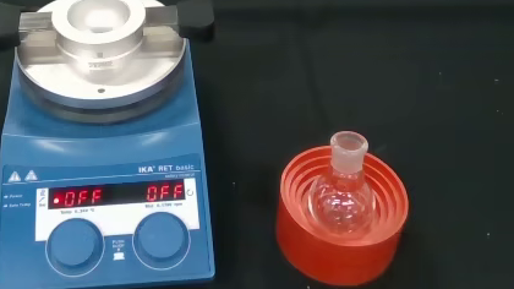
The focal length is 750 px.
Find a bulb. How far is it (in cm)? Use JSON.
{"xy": [340, 192], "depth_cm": 55.7}
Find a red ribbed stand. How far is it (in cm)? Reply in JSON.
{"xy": [329, 258], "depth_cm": 54.1}
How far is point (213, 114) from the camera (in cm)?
69.2
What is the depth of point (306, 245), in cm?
54.7
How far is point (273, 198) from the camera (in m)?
0.62
